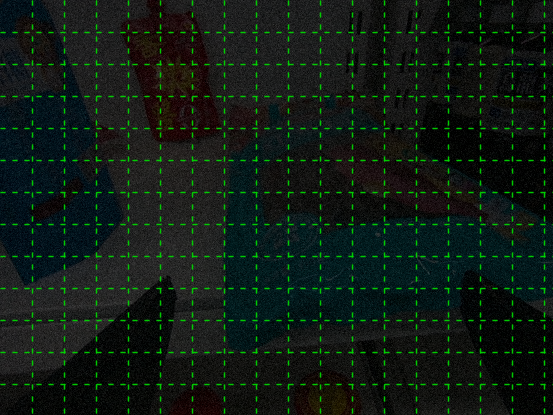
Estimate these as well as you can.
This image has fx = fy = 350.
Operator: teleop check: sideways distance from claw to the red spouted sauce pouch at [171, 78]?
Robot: 5.8 inches to the left
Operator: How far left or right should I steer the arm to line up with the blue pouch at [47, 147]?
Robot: 6.1 inches to the left
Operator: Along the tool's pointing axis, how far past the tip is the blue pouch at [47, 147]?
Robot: Approximately 5.3 inches
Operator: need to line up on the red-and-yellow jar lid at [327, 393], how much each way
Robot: 1.4 inches to the right, 10.3 inches down
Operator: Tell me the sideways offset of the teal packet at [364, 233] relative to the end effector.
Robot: 1.5 inches to the right
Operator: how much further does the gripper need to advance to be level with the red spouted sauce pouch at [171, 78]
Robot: Approximately 15.4 inches
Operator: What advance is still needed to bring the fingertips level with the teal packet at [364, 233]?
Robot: Approximately 3.5 inches
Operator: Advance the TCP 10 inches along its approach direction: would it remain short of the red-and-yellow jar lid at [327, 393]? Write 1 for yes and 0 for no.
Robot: 0
